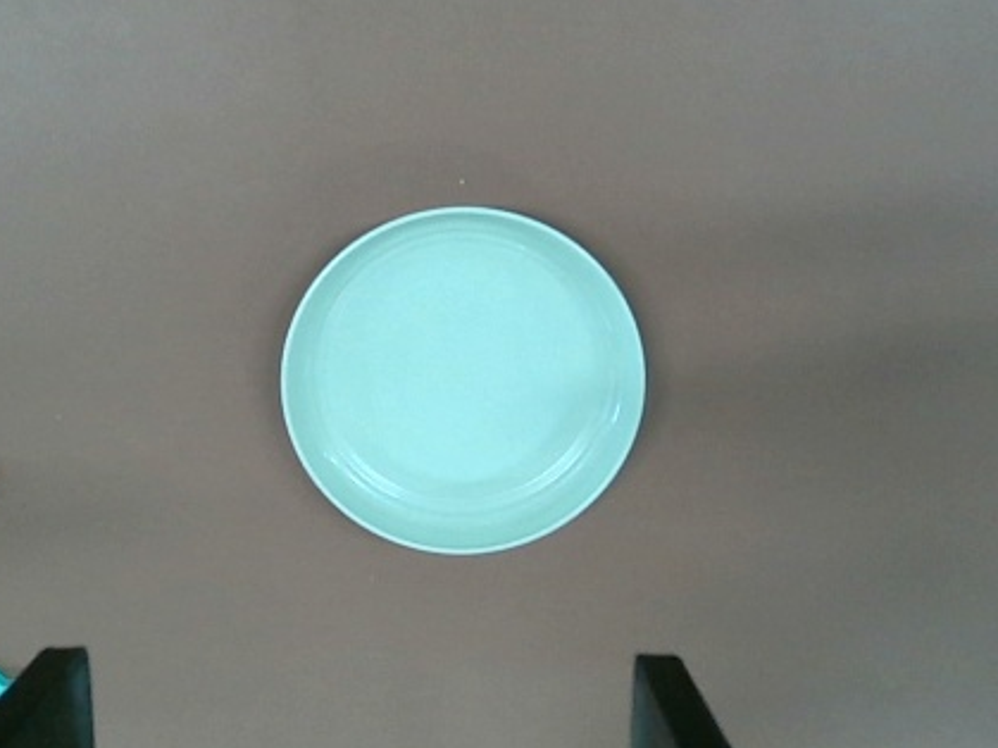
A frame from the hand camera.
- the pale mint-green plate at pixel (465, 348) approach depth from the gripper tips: 35.9 cm
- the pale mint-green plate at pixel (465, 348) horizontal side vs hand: right
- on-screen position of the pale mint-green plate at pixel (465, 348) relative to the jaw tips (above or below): above
